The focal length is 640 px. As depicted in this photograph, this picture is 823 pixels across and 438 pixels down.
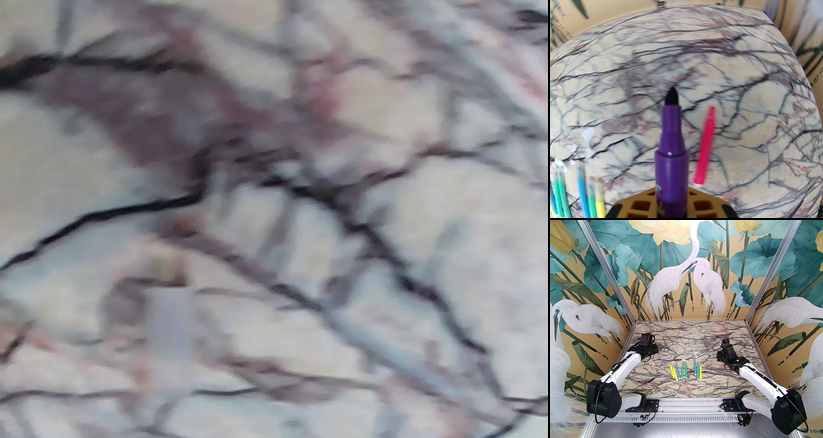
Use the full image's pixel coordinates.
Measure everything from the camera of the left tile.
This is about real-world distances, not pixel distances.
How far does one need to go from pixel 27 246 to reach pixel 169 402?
0.233ft

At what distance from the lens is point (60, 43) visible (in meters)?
0.209

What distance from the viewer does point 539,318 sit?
0.259 metres

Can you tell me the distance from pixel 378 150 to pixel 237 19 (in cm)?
7.3

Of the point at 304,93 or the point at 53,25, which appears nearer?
the point at 53,25

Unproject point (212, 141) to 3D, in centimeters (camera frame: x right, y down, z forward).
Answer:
(-2.2, -2.7, 22.2)

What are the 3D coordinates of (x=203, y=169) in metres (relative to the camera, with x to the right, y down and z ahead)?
(-0.024, -0.017, 0.220)

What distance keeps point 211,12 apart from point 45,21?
2.42 inches

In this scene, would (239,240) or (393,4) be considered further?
(393,4)

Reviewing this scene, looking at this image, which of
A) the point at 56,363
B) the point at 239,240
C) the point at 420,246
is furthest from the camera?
the point at 420,246

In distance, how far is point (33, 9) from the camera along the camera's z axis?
20.7cm

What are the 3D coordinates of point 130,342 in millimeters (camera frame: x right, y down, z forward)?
(-48, 41, 205)

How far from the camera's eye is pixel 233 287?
0.218 m

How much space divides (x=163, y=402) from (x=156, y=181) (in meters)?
0.076

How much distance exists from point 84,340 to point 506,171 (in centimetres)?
18.5

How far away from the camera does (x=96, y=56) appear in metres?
0.212

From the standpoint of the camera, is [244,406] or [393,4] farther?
[393,4]

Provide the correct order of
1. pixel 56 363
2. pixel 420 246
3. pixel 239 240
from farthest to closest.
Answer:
pixel 420 246 → pixel 239 240 → pixel 56 363

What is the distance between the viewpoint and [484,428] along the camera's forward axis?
0.804 ft

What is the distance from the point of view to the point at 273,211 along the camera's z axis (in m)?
0.226

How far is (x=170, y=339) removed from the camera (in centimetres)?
21.0

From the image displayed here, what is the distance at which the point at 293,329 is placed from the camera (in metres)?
0.223
